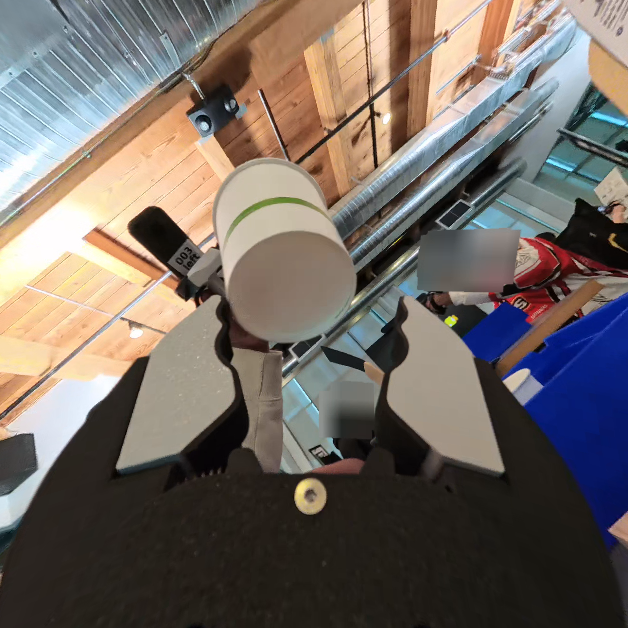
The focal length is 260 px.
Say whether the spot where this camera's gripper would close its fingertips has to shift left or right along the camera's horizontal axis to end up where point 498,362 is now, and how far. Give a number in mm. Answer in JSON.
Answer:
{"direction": "right", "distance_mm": 459}

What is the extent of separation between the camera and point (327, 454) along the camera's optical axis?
250.8 cm

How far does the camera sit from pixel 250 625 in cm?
3.6

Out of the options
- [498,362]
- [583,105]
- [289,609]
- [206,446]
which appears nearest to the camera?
[289,609]

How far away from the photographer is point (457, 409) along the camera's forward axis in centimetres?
7.0

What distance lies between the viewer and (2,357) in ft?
7.38

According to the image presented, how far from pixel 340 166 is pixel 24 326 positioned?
358.0 centimetres

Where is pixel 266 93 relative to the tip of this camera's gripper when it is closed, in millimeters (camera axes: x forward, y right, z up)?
(2178, -416, 1934)

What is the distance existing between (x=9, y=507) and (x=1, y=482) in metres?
0.39

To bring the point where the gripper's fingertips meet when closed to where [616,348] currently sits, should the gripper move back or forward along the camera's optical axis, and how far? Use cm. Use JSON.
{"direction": "forward", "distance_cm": 9.1}

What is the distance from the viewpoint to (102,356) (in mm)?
3127

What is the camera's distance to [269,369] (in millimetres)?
333

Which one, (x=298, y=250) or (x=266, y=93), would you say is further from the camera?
(x=266, y=93)

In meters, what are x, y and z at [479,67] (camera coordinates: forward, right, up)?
(3.541, 2.227, 3.312)

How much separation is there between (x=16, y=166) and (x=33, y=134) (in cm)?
16.4

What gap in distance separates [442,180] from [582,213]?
3061 mm

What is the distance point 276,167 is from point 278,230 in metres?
0.08

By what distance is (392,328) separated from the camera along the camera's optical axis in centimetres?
407.7

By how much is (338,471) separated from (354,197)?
3.28 meters

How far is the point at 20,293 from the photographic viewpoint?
2.25m

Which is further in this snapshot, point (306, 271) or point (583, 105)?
point (583, 105)

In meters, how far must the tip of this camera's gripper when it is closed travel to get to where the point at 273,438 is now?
0.25

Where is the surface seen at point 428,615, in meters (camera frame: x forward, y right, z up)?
(0.037, 0.016, -0.042)

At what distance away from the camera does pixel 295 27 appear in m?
1.67

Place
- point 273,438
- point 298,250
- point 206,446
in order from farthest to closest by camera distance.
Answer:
point 273,438, point 298,250, point 206,446

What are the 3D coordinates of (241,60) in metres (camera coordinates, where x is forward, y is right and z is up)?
(1.628, -0.448, 1.567)

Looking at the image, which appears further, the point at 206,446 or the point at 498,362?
the point at 498,362
